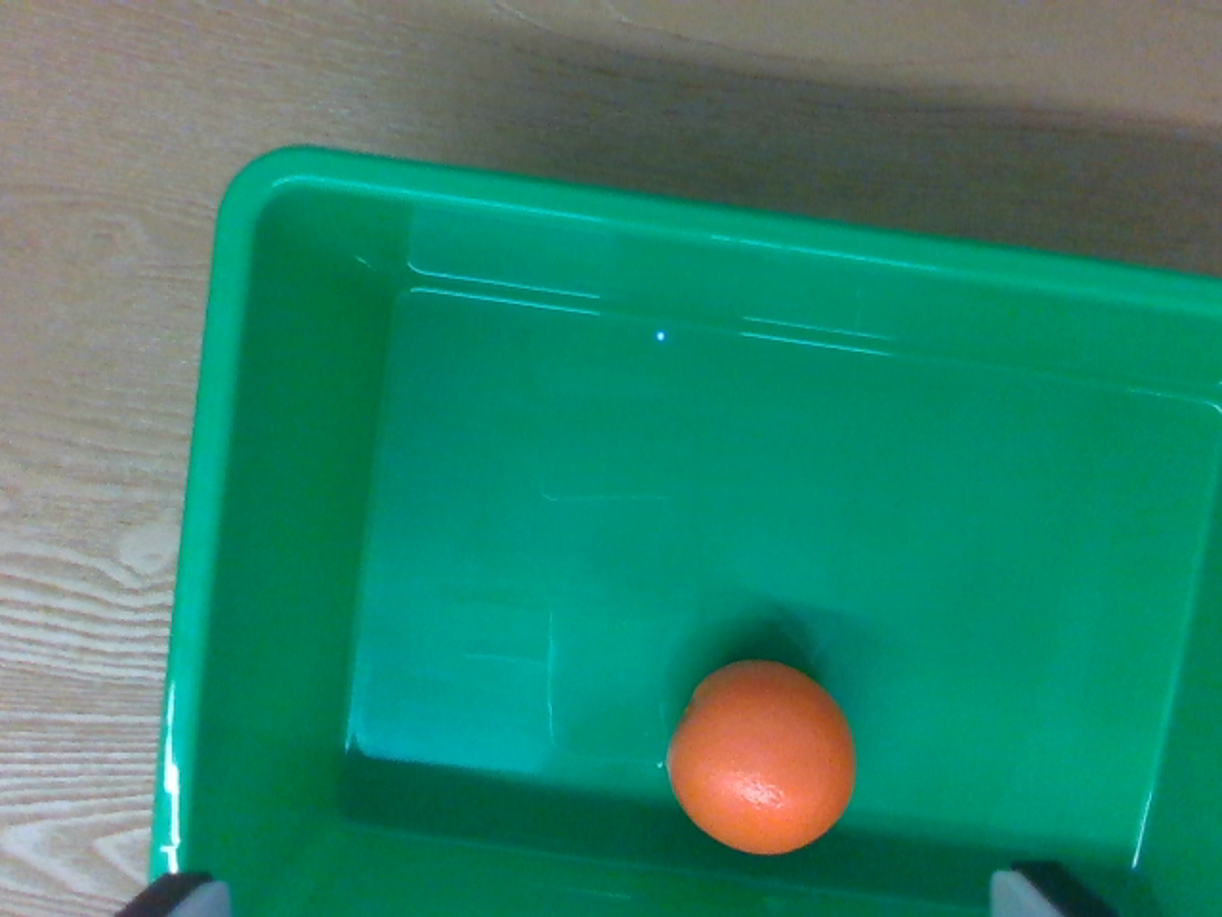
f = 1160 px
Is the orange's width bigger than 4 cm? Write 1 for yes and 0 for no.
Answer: 1
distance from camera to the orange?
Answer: 42.3 cm
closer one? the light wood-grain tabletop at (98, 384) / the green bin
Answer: The green bin
